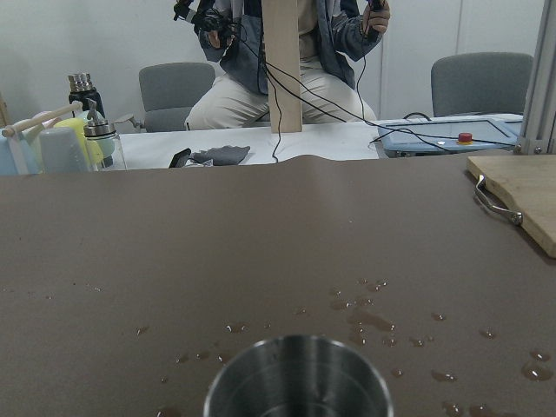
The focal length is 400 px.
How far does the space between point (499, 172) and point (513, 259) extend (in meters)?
0.18

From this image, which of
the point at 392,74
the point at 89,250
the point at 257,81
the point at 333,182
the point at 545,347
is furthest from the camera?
the point at 392,74

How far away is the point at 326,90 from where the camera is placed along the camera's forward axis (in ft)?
4.88

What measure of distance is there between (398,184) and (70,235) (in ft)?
1.32

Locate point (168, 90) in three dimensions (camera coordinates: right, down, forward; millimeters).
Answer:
(-630, -691, 2326)

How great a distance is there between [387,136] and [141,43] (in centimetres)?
194.3

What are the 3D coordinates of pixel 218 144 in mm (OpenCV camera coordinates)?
(-172, -190, 1158)

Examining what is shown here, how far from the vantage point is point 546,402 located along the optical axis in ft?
0.74

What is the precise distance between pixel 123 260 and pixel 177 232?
68 millimetres

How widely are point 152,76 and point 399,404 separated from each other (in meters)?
2.37

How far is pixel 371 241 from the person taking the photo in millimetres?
402

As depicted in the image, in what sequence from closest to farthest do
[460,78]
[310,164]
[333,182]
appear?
[333,182] < [310,164] < [460,78]

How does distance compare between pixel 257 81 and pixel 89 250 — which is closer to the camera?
pixel 89 250

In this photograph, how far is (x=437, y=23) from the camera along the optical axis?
2.33 m

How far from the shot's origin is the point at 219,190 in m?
0.55

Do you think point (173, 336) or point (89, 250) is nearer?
point (173, 336)

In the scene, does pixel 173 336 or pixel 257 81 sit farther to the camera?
pixel 257 81

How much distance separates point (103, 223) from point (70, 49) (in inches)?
94.73

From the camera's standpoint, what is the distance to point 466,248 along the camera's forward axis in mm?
377

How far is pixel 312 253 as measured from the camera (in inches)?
15.34

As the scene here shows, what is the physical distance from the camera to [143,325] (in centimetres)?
31.0

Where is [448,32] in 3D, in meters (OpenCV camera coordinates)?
(0.990, -1.038, 2.345)

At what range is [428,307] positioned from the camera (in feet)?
1.01
